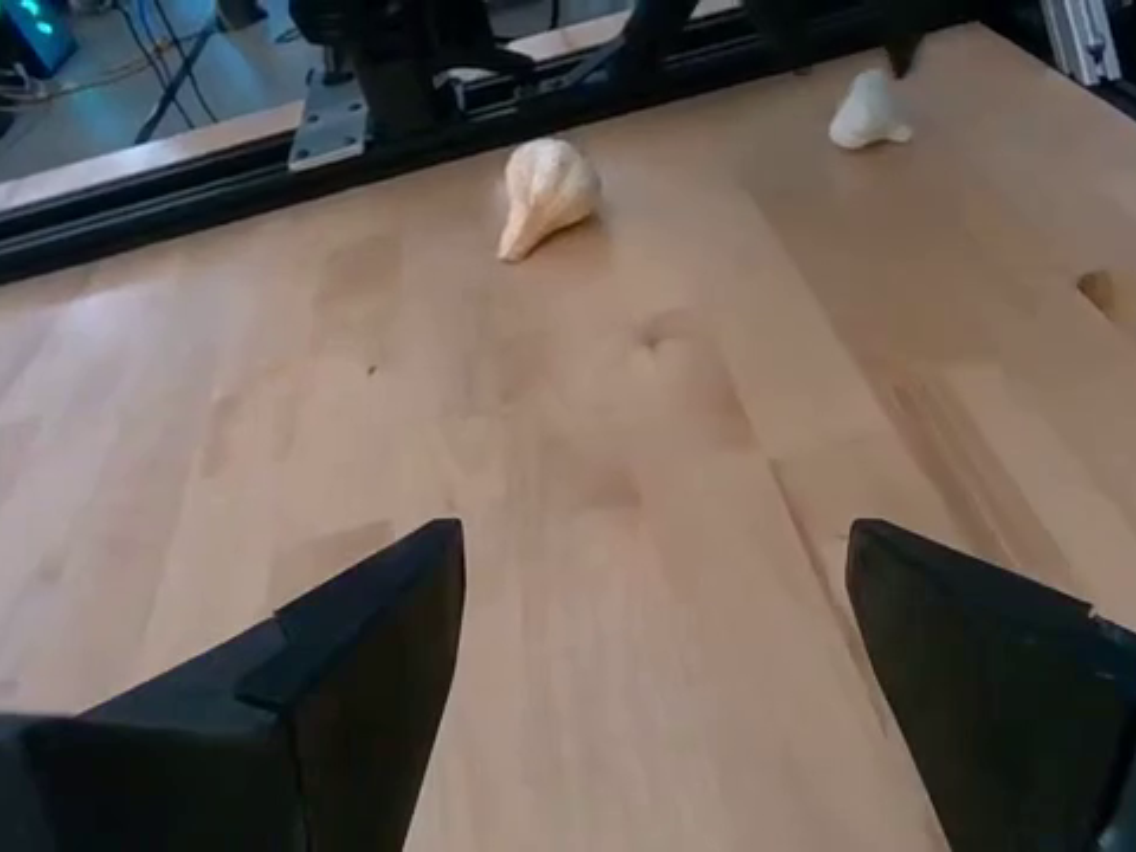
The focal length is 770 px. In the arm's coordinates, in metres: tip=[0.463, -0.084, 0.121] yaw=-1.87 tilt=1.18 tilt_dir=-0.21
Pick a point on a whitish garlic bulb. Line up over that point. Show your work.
Whitish garlic bulb: at (550, 176)
Where the gripper would land: below the image
Error right in the image ≈ -0.045 m
Error up in the image ≈ 0.292 m
Image right, in the arm's axes = (cos(yaw), sin(yaw)) = (cos(-1.87), sin(-1.87)) = (-0.295, -0.956)
Image up, in the arm's axes = (-sin(yaw), cos(yaw)) = (0.956, -0.295)
Move = error right × image right + error up × image up = -0.045 × (-0.295, -0.956) + 0.292 × (0.956, -0.295) = (0.292, -0.043) m
Target = tip + move = (0.463, -0.084) + (0.292, -0.043) = (0.755, -0.127) m
Distance to move = √(0.292² + (-0.043)²) = 0.295 m
Lined up before moving (within 0.02 m)? 0.295 ≥ 0.02, so no
